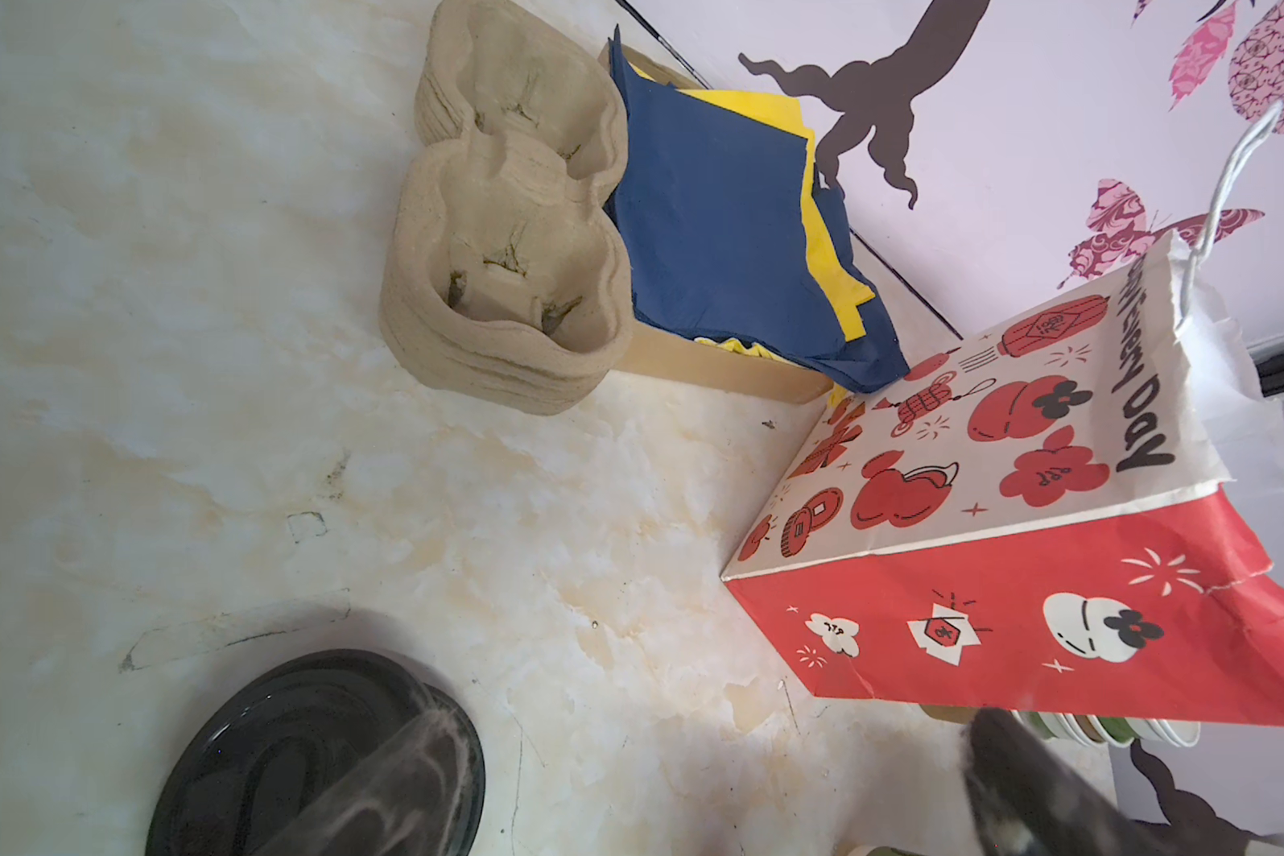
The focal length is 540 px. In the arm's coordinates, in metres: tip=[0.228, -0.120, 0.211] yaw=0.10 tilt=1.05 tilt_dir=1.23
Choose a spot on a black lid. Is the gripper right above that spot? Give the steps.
Black lid: pixel (318, 713)
Going straight down, the gripper lands at: (430, 726)
Gap right in the image: about -0.045 m
Gap up in the image: about 0.005 m
Image right, in the arm's axes = (cos(yaw), sin(yaw)) = (cos(0.10), sin(0.10)) = (0.995, 0.100)
Image up, in the arm's axes = (-sin(yaw), cos(yaw)) = (-0.100, 0.995)
Move = gap right * image right + gap up * image up = -0.045 * (0.995, 0.100) + 0.005 * (-0.100, 0.995) = (-0.045, 0.000) m
Goal = tip + move = (0.228, -0.120) + (-0.045, 0.000) = (0.183, -0.120) m
Length of the move = sqrt((-0.045)^2 + 0.000^2) = 0.045 m
Lined up (within 0.02 m)? 0.045 >= 0.02, so no
